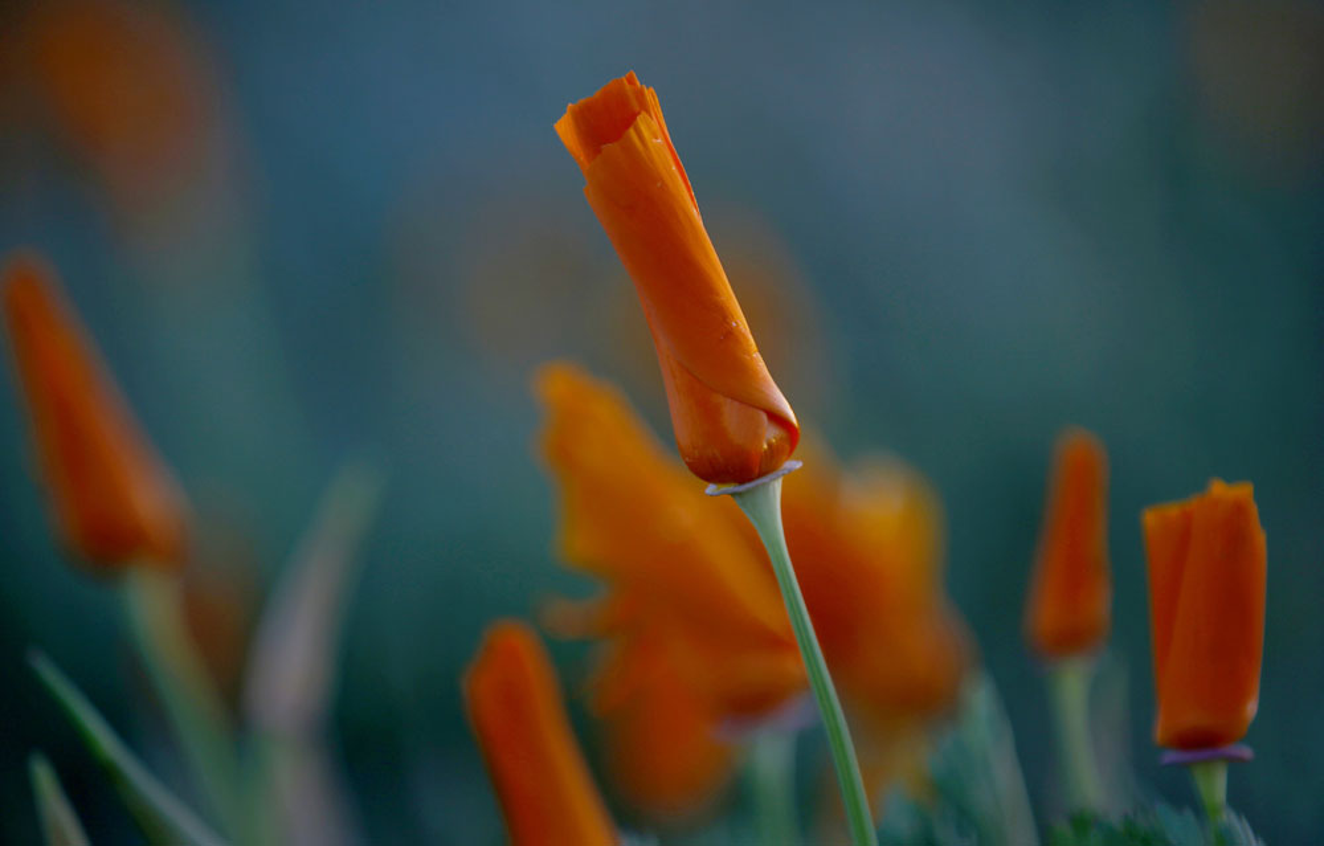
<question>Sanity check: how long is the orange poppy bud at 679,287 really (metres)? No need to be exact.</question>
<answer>About 0.03 m, I think.</answer>
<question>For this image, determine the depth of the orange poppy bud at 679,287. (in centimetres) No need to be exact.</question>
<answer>Close to 12 cm.</answer>
